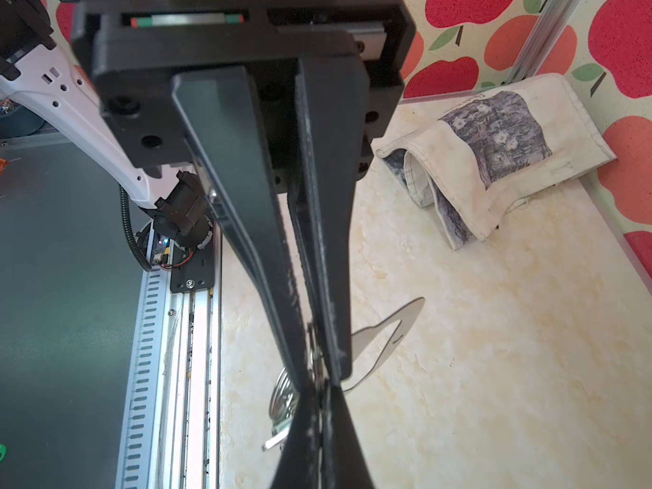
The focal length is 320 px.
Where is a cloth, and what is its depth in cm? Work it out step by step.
Position in the image: (514, 138)
Edge pixels: (415, 201), (578, 99)
Size in the image = sqrt((578 - 415)^2 + (201 - 99)^2) = 192 px
Real size ≈ 35.2 cm
Distance from the camera = focal length * real size / size in the image = 320 * 35.2 / 192 = 58.7 cm
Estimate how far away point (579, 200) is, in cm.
60.8
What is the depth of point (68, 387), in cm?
47.2
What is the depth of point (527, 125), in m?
0.582
